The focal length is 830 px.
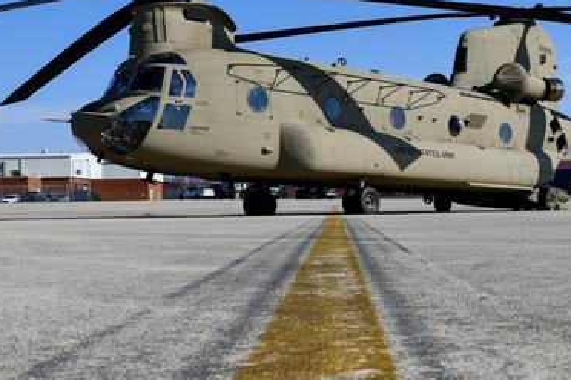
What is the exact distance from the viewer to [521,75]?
24.6 metres

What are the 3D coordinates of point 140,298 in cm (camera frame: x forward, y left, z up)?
(476, 82, -62)

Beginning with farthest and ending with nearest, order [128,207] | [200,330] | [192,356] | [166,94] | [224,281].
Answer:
[128,207] > [166,94] > [224,281] > [200,330] > [192,356]

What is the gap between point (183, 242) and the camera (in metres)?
9.66

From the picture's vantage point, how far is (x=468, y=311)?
412cm

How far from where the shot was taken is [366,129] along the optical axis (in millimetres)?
21264

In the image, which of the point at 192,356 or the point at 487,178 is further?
the point at 487,178

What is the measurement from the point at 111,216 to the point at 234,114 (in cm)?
507

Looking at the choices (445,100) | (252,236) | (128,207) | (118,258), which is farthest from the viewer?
(128,207)

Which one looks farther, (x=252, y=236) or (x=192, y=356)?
(x=252, y=236)

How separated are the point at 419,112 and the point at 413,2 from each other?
21.4ft

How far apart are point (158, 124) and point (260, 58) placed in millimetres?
3245

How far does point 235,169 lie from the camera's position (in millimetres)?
19284

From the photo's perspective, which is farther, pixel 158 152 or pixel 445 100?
pixel 445 100

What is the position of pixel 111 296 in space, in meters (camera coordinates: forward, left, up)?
(4.86, 1.01, -0.62)

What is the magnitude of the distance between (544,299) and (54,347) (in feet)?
8.75

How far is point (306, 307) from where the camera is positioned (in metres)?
4.25

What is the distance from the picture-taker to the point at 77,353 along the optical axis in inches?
124

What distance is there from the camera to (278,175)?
1997 centimetres

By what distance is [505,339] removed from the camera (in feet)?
11.0

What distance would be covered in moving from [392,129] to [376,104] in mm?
800

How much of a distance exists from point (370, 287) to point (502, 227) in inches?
329

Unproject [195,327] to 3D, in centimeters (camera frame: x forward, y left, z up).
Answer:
(369, 39, -61)
